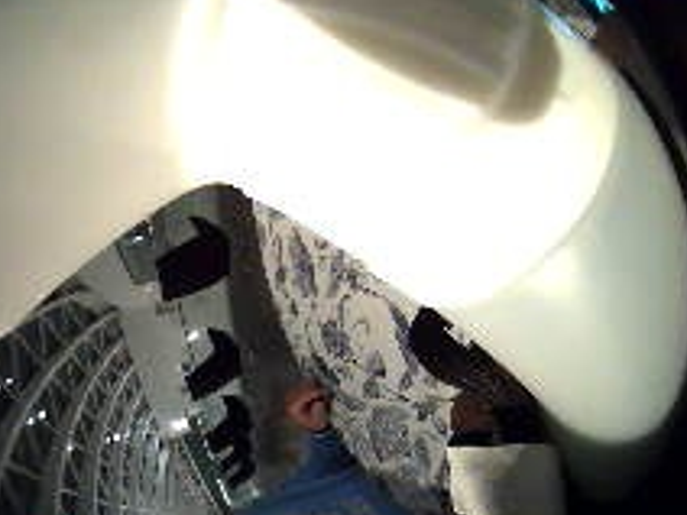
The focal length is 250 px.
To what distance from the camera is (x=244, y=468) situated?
3.017m

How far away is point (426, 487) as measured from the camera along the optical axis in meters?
0.248

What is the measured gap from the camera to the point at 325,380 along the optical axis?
425 mm

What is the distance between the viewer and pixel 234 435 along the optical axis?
2.859 meters

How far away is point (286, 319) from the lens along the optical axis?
52.2 centimetres

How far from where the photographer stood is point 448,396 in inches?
8.97

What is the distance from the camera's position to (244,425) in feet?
9.864
